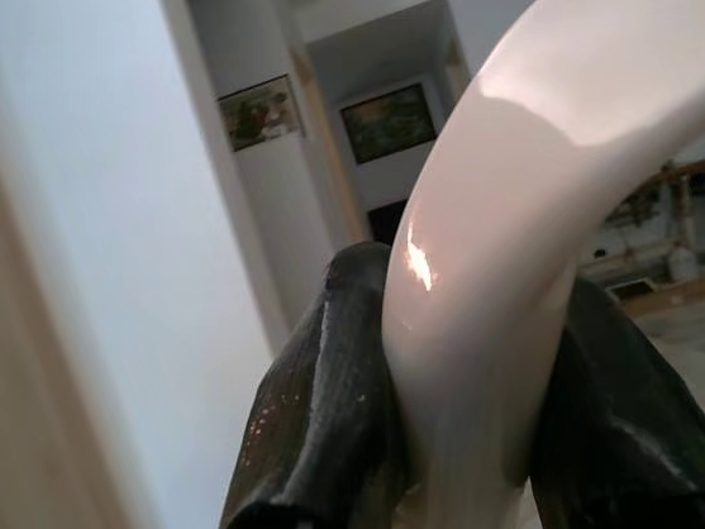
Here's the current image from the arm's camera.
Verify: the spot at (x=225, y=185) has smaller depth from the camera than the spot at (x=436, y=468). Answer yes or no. No.
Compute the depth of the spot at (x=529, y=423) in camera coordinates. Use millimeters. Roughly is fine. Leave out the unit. 65
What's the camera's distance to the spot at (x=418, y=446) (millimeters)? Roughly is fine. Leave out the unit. 64
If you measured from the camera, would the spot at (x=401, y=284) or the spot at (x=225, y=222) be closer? spot at (x=401, y=284)
